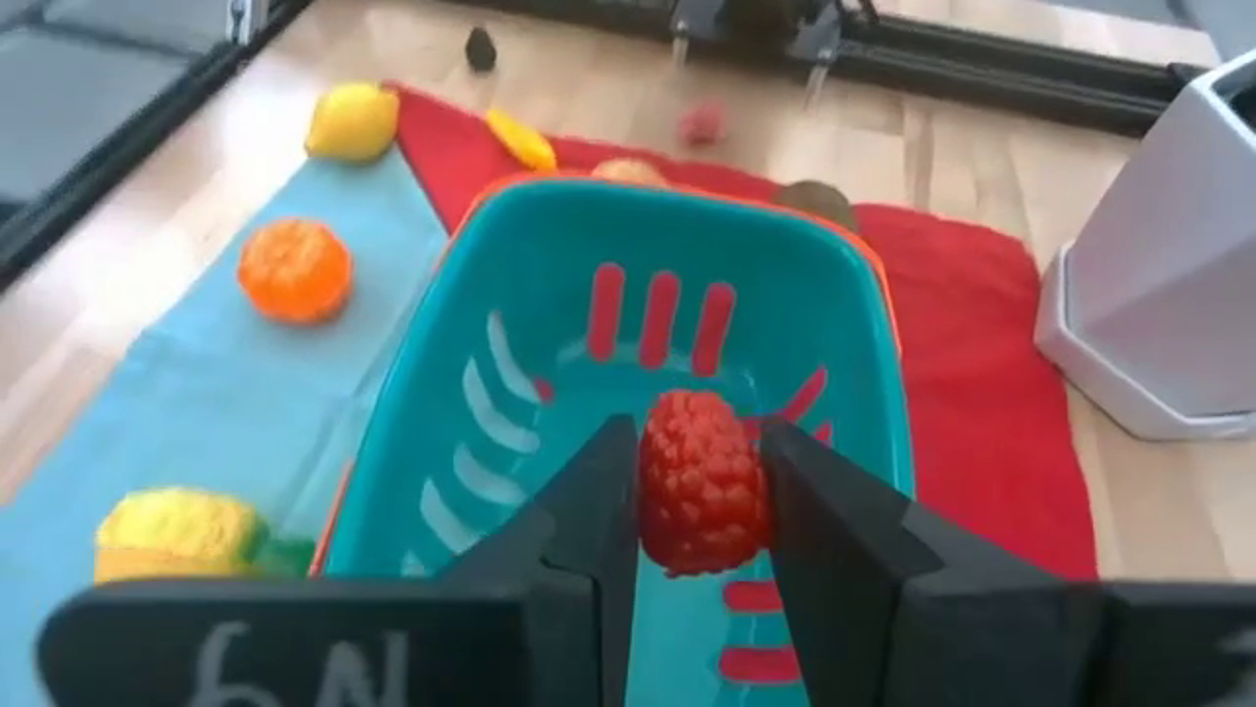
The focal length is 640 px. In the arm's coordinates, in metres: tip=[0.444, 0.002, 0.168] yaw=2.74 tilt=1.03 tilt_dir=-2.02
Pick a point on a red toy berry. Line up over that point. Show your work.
Red toy berry: pixel (699, 468)
Spot straight below the gripper: (687, 458)
Error right in the picture: about 0.000 m
Error up in the picture: about -0.005 m
Picture right, in the arm's axes = (cos(yaw), sin(yaw)) = (cos(2.74), sin(2.74)) = (-0.920, 0.391)
Picture up, in the arm's axes = (-sin(yaw), cos(yaw)) = (-0.391, -0.920)
Move = error right * picture right + error up * picture up = 0.000 * (-0.920, 0.391) + (-0.005) * (-0.391, -0.920) = (0.002, 0.005) m
New position = tip + move = (0.444, 0.002) + (0.002, 0.005) = (0.446, 0.007) m
Distance to move = sqrt(0.002^2 + 0.005^2) = 0.005 m
Lined up before the move (within 0.02 m)? 0.005 < 0.02, so yes
